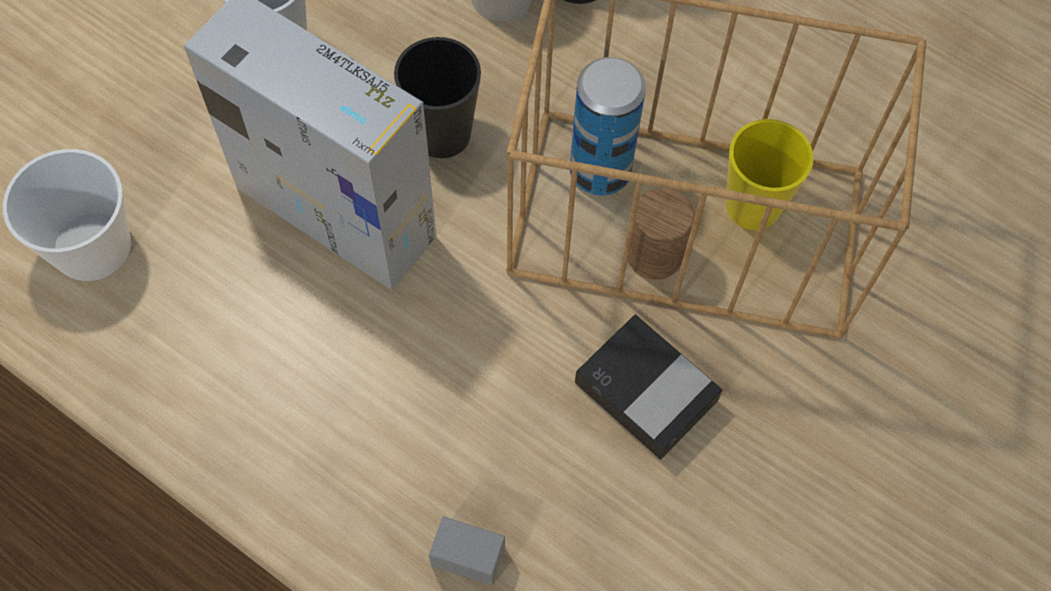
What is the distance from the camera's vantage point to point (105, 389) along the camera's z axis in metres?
1.04

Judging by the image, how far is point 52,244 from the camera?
1.08 metres

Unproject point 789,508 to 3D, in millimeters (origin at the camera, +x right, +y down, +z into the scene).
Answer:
(202, 163, 1004)

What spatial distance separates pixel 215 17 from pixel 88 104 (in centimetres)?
26.5

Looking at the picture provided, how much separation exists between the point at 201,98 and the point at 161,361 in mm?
248

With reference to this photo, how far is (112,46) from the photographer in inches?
46.16

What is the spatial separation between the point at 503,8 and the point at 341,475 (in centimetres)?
44.2

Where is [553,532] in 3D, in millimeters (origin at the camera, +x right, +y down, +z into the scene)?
(21, 180, 993)

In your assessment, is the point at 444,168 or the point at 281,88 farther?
the point at 444,168

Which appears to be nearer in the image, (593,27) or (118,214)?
(118,214)

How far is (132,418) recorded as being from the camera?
1.03 meters

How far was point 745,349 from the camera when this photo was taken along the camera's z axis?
1.06m

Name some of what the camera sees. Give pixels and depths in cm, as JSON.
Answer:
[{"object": "box", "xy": [648, 386], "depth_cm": 101.5}, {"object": "can", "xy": [606, 121], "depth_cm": 100.6}]

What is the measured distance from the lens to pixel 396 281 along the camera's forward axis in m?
1.07

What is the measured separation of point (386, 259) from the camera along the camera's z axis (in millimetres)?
1024

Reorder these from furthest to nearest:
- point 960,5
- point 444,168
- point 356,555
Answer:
point 960,5 → point 444,168 → point 356,555

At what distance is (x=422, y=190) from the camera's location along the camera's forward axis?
1007mm

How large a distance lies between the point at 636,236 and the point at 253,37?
330mm
